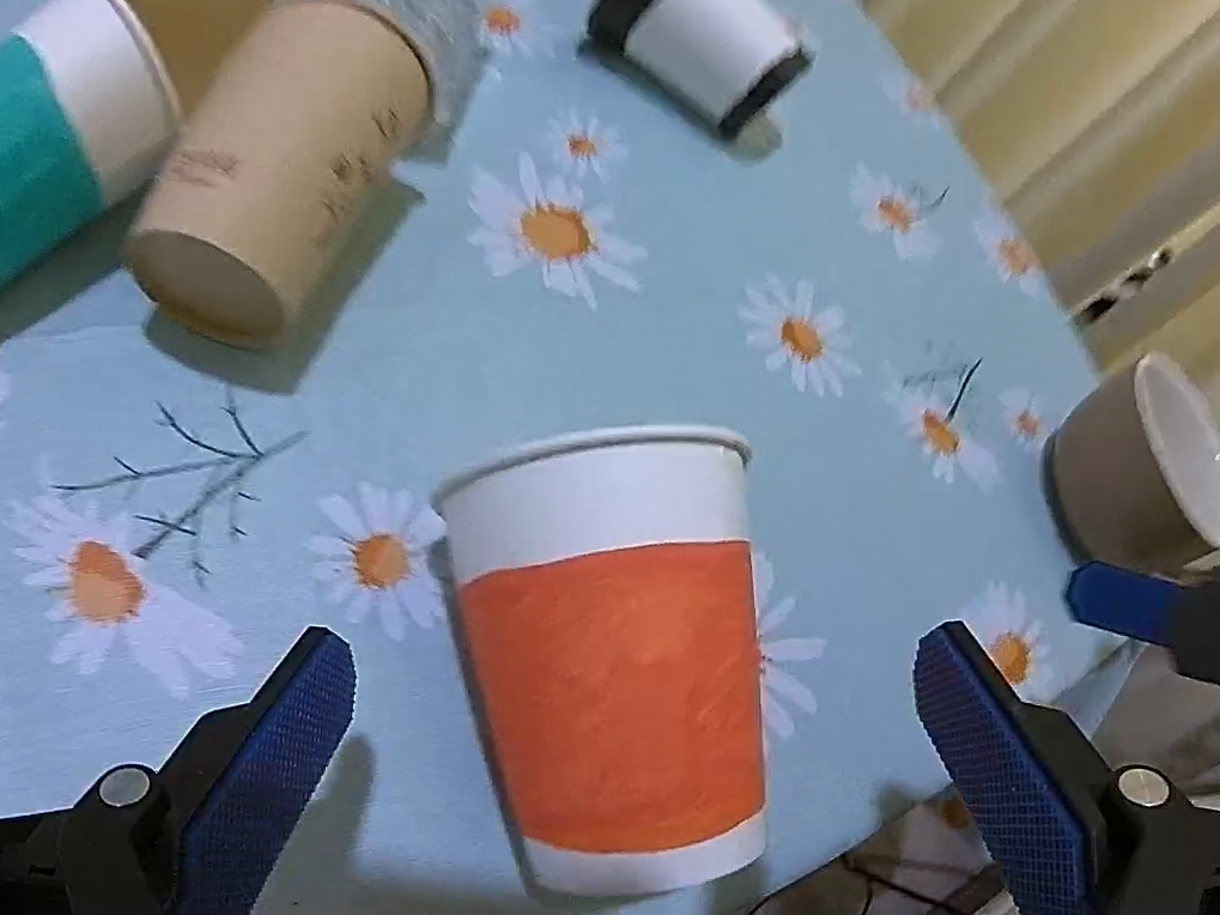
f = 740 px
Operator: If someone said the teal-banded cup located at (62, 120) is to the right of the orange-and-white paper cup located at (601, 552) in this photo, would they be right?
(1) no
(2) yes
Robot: 1
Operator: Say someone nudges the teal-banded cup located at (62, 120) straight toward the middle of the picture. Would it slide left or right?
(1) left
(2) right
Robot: 2
